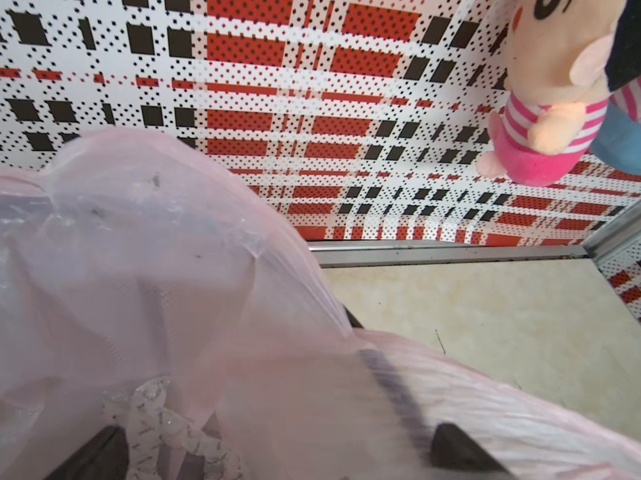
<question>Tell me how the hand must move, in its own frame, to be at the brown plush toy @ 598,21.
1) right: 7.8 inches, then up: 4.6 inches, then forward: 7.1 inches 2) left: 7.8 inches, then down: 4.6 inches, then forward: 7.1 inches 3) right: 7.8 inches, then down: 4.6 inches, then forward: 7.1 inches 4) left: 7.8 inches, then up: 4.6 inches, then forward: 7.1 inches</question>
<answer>1</answer>
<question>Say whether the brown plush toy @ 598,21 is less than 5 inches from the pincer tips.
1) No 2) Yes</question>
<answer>1</answer>
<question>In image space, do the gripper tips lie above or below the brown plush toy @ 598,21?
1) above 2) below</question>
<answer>2</answer>
